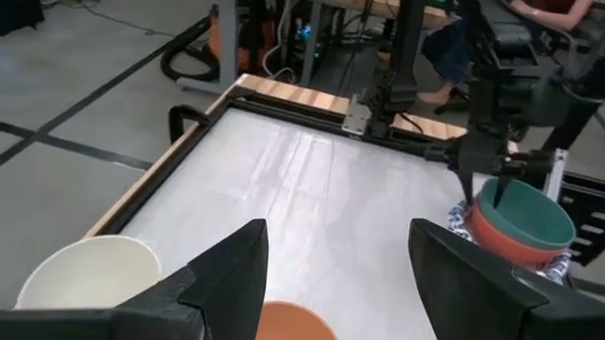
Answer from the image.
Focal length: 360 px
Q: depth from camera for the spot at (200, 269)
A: 73 millimeters.
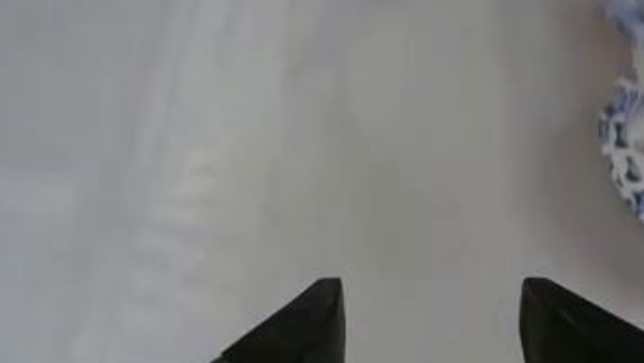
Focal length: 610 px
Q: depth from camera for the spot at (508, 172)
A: 454 millimeters.
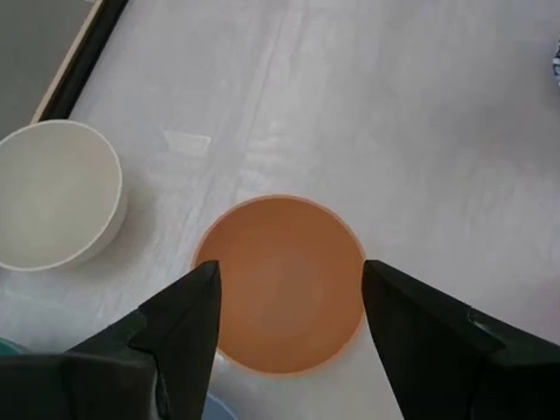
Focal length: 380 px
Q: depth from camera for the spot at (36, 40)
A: 1605 millimeters.
